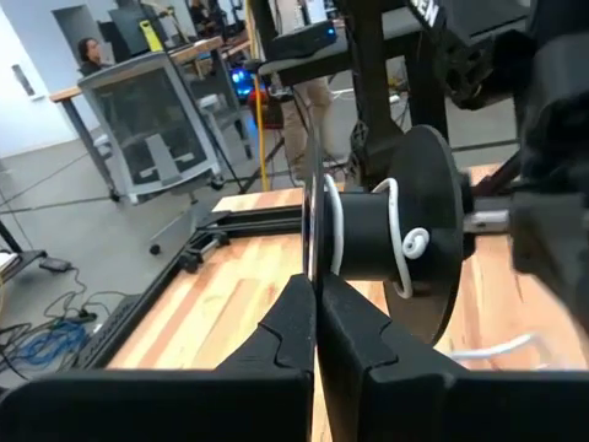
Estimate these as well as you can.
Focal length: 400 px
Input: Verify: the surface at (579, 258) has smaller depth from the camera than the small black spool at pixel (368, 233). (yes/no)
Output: No
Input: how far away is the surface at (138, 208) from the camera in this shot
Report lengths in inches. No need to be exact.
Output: That's 123 in.
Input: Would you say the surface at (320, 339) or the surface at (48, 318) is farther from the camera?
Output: The surface at (48, 318) is the more distant one.
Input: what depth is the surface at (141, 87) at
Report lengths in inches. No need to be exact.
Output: That's 79 in.
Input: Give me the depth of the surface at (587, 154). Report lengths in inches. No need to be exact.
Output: The depth is 8 in.
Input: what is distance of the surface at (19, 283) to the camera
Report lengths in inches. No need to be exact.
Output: Around 101 in.
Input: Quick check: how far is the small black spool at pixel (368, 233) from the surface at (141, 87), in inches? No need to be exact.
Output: Looks like 84 in.
